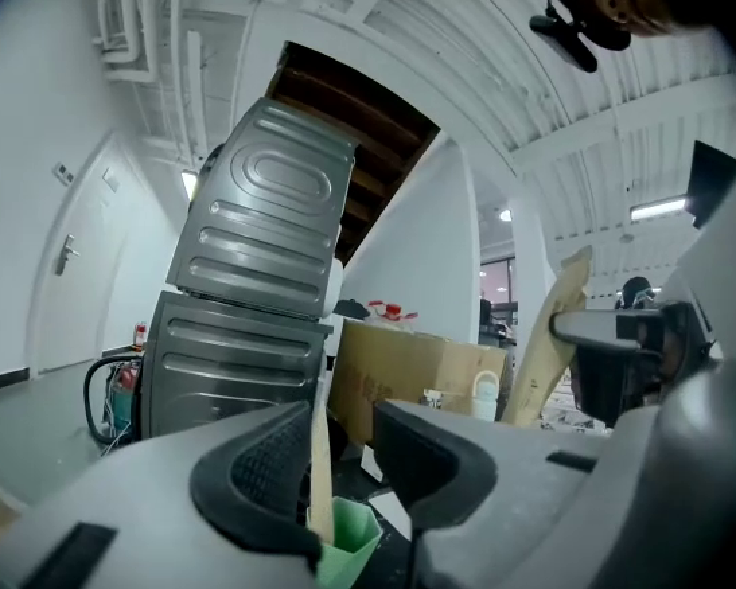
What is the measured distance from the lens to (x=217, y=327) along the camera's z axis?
1.473ft

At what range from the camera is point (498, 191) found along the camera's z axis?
1752mm

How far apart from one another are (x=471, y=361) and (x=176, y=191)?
3.748m

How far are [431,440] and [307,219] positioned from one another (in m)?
0.681

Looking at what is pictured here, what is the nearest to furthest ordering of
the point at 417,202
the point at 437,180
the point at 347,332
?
1. the point at 347,332
2. the point at 437,180
3. the point at 417,202

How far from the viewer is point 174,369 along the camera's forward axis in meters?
0.369

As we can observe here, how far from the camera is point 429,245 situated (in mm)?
1450

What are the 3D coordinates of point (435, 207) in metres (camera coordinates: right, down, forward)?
(0.520, -0.664, 1.483)

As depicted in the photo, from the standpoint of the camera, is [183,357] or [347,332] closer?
[183,357]

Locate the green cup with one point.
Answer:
(349, 545)

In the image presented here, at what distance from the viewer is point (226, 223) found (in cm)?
48.9

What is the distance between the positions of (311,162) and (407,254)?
1120mm

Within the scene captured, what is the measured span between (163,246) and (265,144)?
3.342 m

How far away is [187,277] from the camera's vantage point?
41.9 centimetres

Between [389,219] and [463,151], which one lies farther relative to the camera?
[389,219]

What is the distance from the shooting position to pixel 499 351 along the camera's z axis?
0.756 metres

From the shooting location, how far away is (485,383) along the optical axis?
1.883 ft

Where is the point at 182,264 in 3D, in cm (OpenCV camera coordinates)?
(-49.0, -8.9, 41.3)
